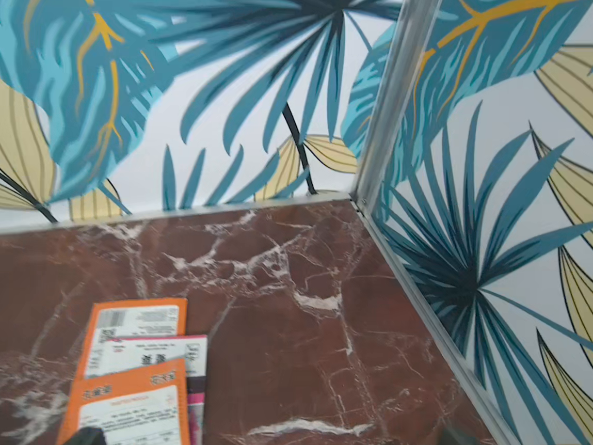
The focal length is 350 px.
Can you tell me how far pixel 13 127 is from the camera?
0.431 meters

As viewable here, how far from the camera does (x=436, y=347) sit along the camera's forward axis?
17.45 inches

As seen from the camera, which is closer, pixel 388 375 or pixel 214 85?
pixel 388 375

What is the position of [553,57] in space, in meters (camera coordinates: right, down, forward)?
(0.242, -0.145, 0.361)

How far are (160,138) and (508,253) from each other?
1.562ft

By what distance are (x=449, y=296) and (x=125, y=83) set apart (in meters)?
0.522

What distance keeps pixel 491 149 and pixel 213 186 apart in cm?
39.9

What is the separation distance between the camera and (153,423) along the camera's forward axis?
1.024 feet

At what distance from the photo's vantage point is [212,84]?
0.491m

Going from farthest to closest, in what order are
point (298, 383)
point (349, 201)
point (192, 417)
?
point (349, 201), point (298, 383), point (192, 417)

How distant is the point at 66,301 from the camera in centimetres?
41.0

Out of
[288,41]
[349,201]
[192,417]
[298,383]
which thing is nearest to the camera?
[192,417]

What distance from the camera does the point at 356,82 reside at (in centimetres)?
56.3

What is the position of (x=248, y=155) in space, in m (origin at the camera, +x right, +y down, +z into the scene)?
(-0.081, -0.101, 0.575)

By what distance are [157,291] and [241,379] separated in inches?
6.25

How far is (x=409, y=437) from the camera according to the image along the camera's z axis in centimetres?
36.0

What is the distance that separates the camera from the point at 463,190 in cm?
47.5

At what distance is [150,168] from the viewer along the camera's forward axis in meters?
0.530

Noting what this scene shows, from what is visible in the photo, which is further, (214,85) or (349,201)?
(349,201)

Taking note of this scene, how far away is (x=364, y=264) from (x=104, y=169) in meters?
0.411

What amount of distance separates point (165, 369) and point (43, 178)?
0.335m

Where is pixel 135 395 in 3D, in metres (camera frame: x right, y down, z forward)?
(-0.161, 0.161, 0.325)

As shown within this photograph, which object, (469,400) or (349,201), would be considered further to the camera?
(349,201)
